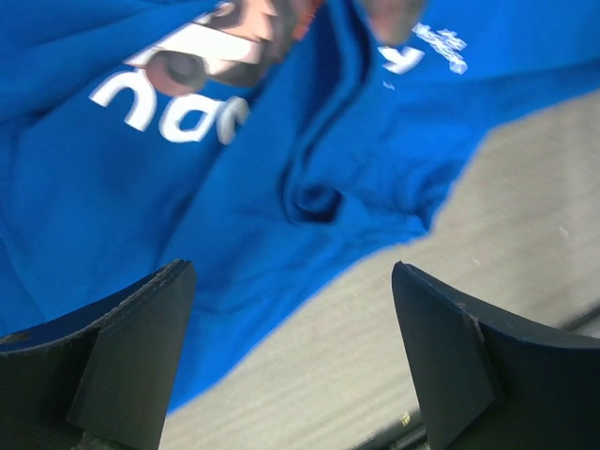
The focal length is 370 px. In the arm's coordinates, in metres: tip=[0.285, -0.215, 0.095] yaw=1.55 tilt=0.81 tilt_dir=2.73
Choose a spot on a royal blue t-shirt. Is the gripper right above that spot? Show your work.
Royal blue t-shirt: at (272, 182)
Where the gripper would land: (249, 243)
Error right in the image ≈ 0.012 m
Error up in the image ≈ 0.034 m
Image right, in the arm's axes = (cos(yaw), sin(yaw)) = (cos(1.55), sin(1.55)) = (0.021, 1.000)
Image up, in the arm's axes = (-sin(yaw), cos(yaw)) = (-1.000, 0.021)
Move = error right * image right + error up * image up = 0.012 * (0.021, 1.000) + 0.034 * (-1.000, 0.021) = (-0.034, 0.013) m
New position = tip + move = (0.285, -0.215) + (-0.034, 0.013) = (0.251, -0.202) m
Distance to move = sqrt((-0.034)^2 + 0.013^2) = 0.036 m
Lined up (within 0.02 m)? 0.036 >= 0.02, so no
